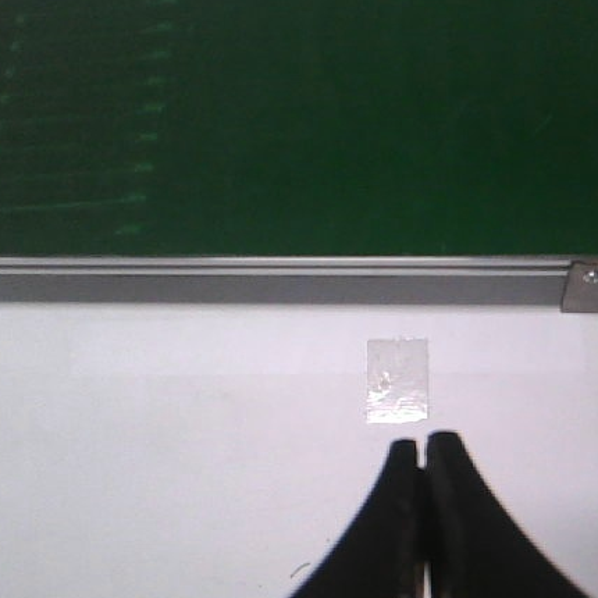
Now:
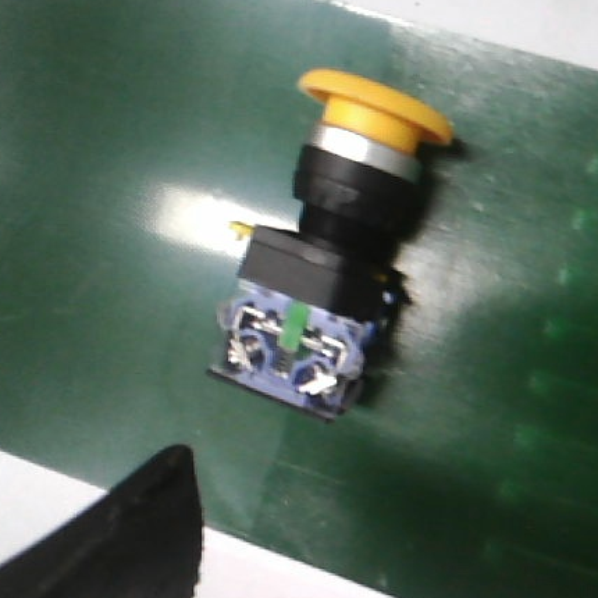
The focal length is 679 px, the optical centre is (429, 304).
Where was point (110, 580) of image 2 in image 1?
on the gripper
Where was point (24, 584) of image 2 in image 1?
on the gripper
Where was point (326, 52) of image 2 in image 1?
out of view
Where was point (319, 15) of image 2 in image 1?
out of view
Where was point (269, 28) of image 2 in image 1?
out of view
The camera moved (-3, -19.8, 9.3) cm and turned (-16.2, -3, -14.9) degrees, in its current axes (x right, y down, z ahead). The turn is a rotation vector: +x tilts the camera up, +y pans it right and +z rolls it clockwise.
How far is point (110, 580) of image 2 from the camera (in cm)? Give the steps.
Match in image 1: it moves with the camera, so can't triangulate
Depth ≈ 8.5 cm
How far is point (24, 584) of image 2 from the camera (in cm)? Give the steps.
Match in image 1: it moves with the camera, so can't triangulate
Depth ≈ 7.5 cm
